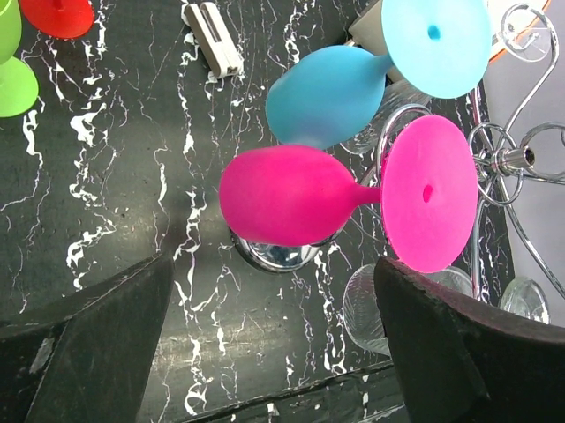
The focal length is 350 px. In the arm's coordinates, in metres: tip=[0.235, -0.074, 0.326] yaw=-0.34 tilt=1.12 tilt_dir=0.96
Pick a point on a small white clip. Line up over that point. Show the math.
Small white clip: at (205, 21)
Where the gripper would land: (150, 268)
Error right in the image: about 0.045 m
Error up in the image: about 0.341 m
Image right, in the arm's axes = (cos(yaw), sin(yaw)) = (cos(-0.34), sin(-0.34)) = (0.943, -0.333)
Image up, in the arm's axes = (-sin(yaw), cos(yaw)) = (0.333, 0.943)
Move = error right * image right + error up * image up = 0.045 * (0.943, -0.333) + 0.341 * (0.333, 0.943) = (0.156, 0.307) m
Goal = tip + move = (0.235, -0.074) + (0.156, 0.307) = (0.391, 0.233) m
Length of the move = sqrt(0.156^2 + 0.307^2) = 0.344 m
Already lined up (within 0.02 m)? 0.344 >= 0.02, so no
